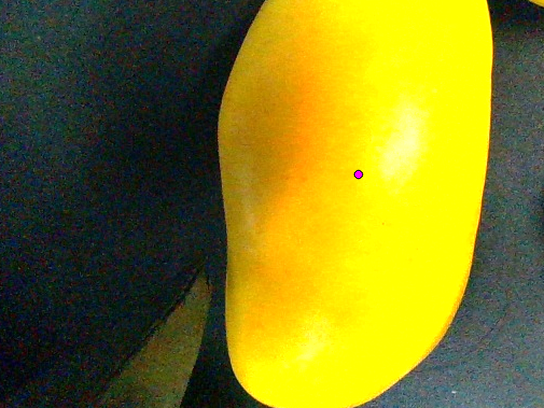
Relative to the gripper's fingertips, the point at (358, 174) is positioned 0 centimeters to the left, 3 centimeters up and 1 centimeter back.
